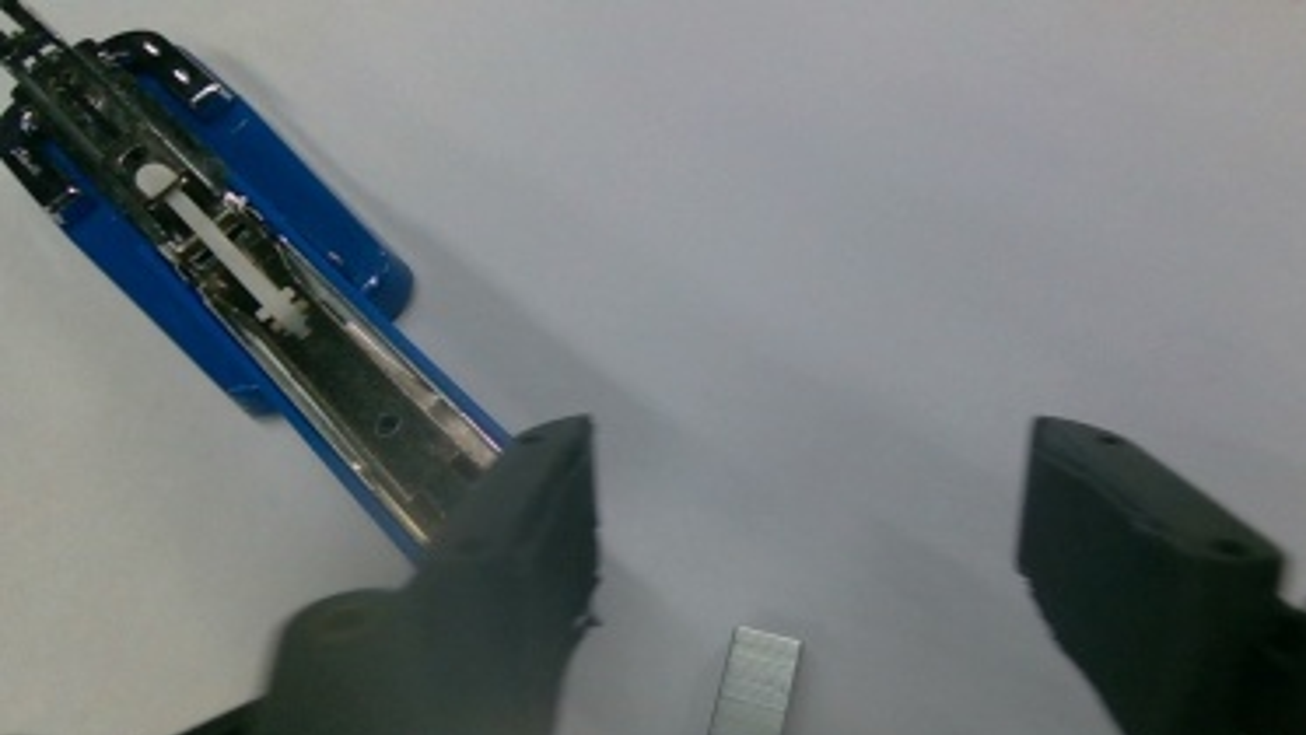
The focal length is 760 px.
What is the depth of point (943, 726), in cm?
13.4
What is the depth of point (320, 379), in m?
0.14
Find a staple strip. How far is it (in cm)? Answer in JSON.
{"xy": [754, 698], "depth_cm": 13.8}
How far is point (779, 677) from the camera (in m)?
0.14
